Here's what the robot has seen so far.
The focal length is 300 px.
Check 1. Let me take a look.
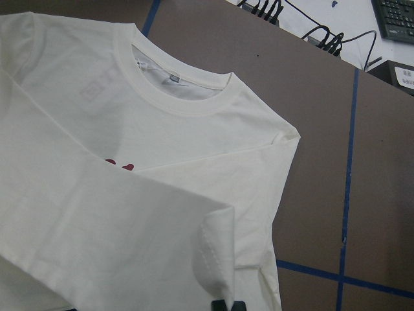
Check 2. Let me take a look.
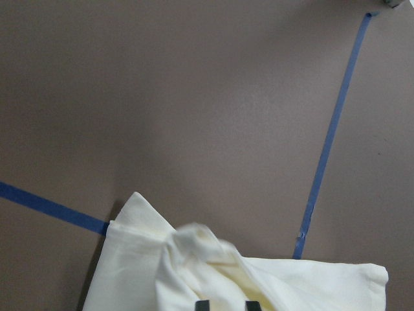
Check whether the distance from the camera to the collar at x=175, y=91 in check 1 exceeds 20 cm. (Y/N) Y
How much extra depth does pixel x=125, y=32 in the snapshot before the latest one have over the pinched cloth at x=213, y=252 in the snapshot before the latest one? 25.8 cm
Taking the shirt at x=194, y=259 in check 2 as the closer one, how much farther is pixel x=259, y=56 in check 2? 8.9 cm
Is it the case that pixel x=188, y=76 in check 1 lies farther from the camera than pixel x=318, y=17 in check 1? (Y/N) N
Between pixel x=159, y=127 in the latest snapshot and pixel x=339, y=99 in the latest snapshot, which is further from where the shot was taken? Pixel x=339, y=99 in the latest snapshot
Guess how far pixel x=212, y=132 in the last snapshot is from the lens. 28.3 cm
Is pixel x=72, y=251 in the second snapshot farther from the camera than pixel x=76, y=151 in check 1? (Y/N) N
